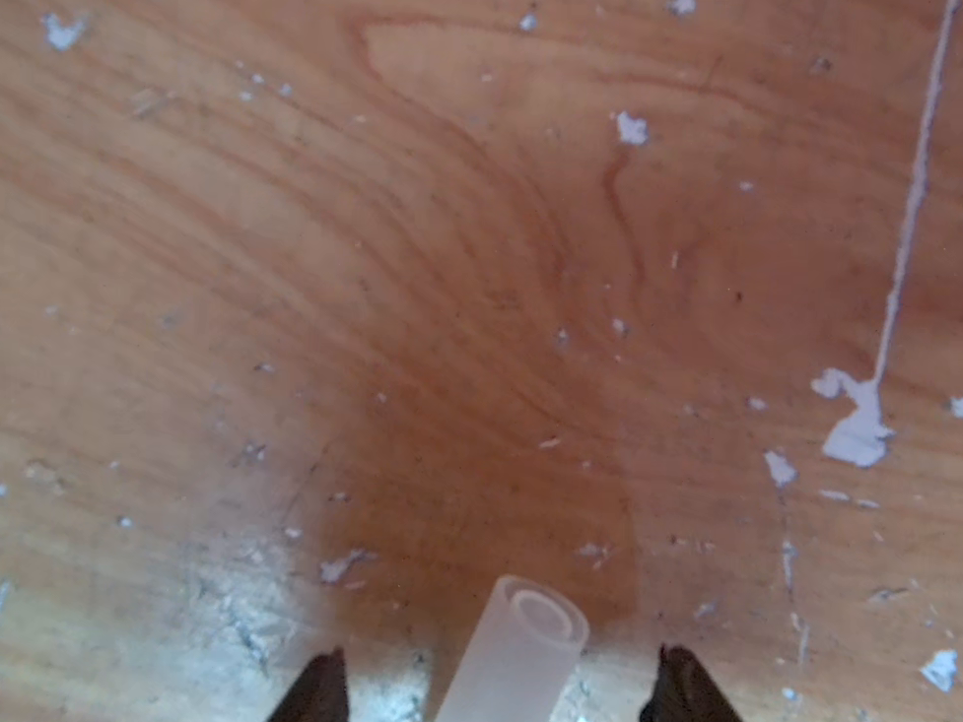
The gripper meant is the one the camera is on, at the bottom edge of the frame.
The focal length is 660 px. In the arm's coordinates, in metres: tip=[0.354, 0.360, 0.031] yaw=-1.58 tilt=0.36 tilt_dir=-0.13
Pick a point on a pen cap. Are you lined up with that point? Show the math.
Pen cap: pixel (496, 719)
Going straight down, the gripper lands at: (491, 635)
Gap right in the picture ≈ 0.000 m
Gap up in the picture ≈ -0.013 m
Picture right, in the arm's axes = (cos(yaw), sin(yaw)) = (cos(-1.58), sin(-1.58)) = (-0.009, -1.000)
Picture up, in the arm's axes = (-sin(yaw), cos(yaw)) = (1.000, -0.009)
Move = gap right × picture right + gap up × picture up = 0.000 × (-0.009, -1.000) + (-0.013) × (1.000, -0.009) = (-0.013, 0.000) m
Target = tip + move = (0.354, 0.360) + (-0.013, 0.000) = (0.341, 0.360) m
Length of the move = √((-0.013)² + 0.000²) = 0.013 m
Lined up (within 0.02 m)? 0.013 < 0.02, so yes
